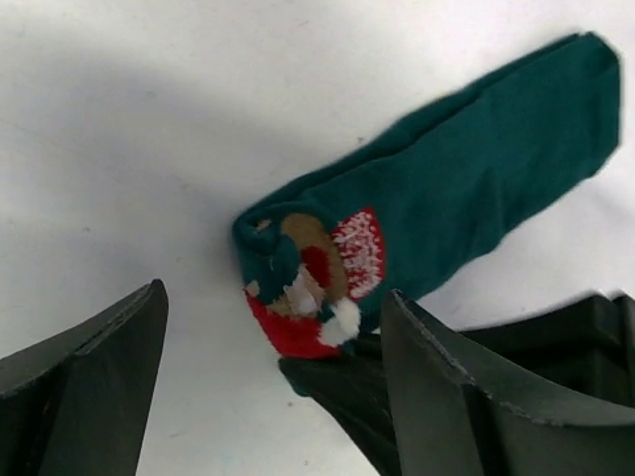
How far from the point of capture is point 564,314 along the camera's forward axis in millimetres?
181

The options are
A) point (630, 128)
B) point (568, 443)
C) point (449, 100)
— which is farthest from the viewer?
point (630, 128)

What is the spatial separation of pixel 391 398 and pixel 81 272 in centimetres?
11.0

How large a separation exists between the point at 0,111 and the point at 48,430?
4.16 inches

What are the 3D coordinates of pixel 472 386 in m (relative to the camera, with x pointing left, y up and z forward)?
(-0.024, -0.023, 0.081)

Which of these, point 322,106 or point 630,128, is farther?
point 630,128

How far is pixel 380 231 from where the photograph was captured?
0.220 m

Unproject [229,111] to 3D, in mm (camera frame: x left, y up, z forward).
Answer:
(31, 45, 180)

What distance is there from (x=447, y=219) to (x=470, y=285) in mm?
63

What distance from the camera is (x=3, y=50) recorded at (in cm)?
13.9

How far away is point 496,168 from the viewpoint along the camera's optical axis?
0.252 meters

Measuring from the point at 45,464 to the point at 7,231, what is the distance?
102mm

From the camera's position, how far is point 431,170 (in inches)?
9.07

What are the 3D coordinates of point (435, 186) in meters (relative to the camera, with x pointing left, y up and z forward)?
(-0.053, 0.023, 0.233)

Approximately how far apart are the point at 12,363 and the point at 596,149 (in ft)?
0.970

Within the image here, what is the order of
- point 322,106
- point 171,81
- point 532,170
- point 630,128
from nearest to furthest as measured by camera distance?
1. point 171,81
2. point 322,106
3. point 532,170
4. point 630,128

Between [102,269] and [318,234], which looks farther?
[318,234]

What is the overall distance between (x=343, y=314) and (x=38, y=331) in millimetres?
108

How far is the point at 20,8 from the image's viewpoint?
0.451ft

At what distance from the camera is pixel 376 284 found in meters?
0.226

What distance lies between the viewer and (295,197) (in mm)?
204

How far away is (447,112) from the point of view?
0.234 meters

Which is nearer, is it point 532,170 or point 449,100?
point 449,100
